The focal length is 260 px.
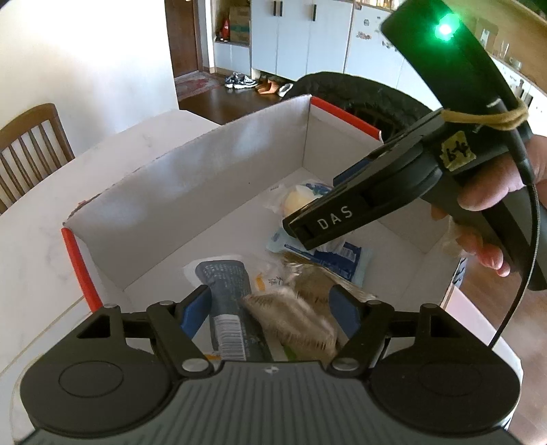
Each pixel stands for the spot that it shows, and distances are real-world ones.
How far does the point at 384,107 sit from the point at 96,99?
1.052 metres

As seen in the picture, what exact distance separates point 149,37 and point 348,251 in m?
1.146

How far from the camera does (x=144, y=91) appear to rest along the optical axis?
0.934 meters

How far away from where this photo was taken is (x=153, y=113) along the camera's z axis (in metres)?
1.049

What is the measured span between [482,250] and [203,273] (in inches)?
7.47

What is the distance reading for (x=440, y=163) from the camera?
3.37 inches

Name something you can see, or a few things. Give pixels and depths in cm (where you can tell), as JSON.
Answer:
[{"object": "white cardboard box", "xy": [191, 192], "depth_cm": 22.9}, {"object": "white table", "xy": [40, 239]}, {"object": "blurred brownish packet", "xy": [294, 318]}, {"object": "light blue wrapper", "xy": [345, 260], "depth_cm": 24.0}, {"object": "wooden chair", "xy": [32, 143]}, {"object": "grey-blue packet", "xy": [225, 290], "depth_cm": 17.0}]

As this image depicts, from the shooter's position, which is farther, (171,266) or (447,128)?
(171,266)

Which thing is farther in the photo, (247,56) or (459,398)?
(247,56)

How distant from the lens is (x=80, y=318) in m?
0.204

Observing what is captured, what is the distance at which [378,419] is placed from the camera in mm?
38

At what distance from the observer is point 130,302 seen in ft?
0.720

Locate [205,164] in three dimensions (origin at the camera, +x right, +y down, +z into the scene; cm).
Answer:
(-5.9, -5.8, 22.3)

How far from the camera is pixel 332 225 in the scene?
12.2 centimetres

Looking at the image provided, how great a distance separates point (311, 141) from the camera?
30.1 centimetres

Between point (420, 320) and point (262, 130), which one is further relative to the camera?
point (262, 130)

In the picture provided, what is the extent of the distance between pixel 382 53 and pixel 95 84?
165.2cm

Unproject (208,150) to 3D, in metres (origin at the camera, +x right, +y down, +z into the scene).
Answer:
(-0.055, -0.069, 0.216)
